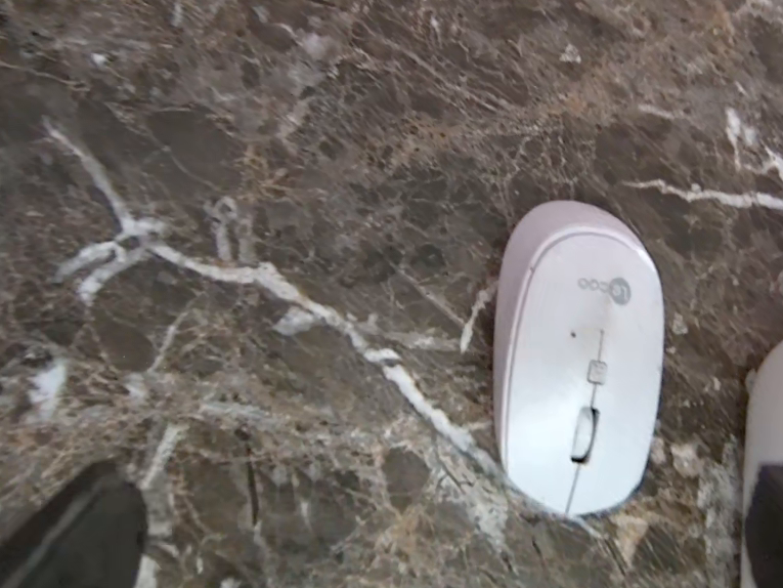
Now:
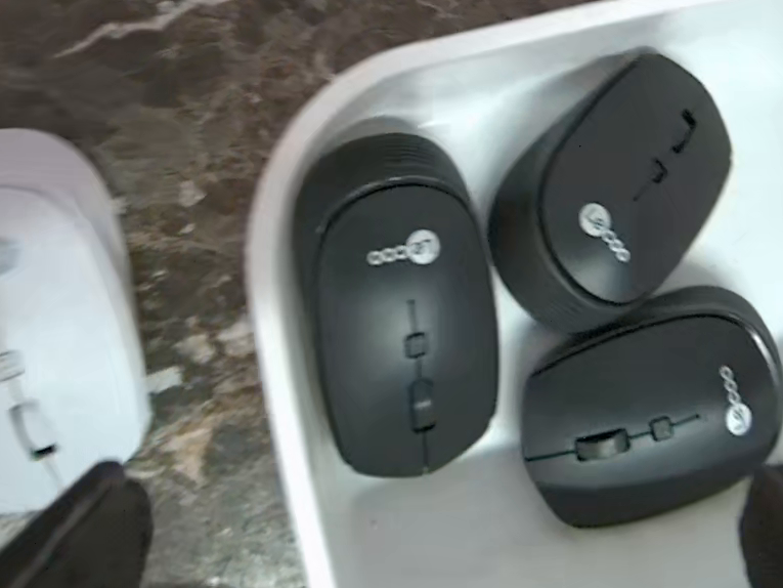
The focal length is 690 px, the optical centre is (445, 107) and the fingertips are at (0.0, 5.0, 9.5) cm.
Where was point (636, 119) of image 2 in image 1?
out of view
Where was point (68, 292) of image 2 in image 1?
[645, 344]
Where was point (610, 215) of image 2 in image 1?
out of view
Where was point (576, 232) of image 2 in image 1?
out of view
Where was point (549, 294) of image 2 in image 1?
out of view
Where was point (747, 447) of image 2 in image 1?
out of view
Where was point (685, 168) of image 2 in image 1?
out of view
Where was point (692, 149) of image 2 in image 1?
out of view
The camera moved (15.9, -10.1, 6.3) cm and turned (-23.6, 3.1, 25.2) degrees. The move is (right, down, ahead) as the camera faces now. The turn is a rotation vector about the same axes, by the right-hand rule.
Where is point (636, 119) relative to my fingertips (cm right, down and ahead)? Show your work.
In image 1: out of view, so can't triangulate
Depth ≈ 22.5 cm
Right of the camera = (x − centre x) × depth / focal length = (636 − 445) × 22.5 / 690 = 6.2 cm
Down from the camera = (y − centre y) × depth / focal length = (119 − 107) × 22.5 / 690 = 0.4 cm
From the fingertips = (right, down, depth) − fingertips = (6.2, 0.4, 22.5) − (0.0, 5.0, 9.5) = (6.2, -4.6, 13.0) cm
Between the fingers? no
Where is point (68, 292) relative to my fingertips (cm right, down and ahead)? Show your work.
In image 1: (645, 344)
Lens distortion: small
Corrected for the turn = (645, 344) rotated by (23.6, -3.1, -25.2) degrees = (618, -36)
Parallax in x = 618 − 68 = 550 px
Pixels from centre = 618 − 445 = 173 px
Depth = (focal length × move right − pixels from centre × move ahead) / parallax = (690 × 15.9 − 173 × 6.3) / 550 = (10971 − 1089.9) / 550 = 9881.1 / 550 = 18.0 cm
Right of the camera ≈ -9.8 cm
Down from the camera ≈ 4.5 cm
From the fingertips = (right, down, depth) − fingertips = (-9.8, 4.5, 18.0) − (0.0, 5.0, 9.5) = (-9.8, -0.5, 8.5) cm
Between the fingers? no
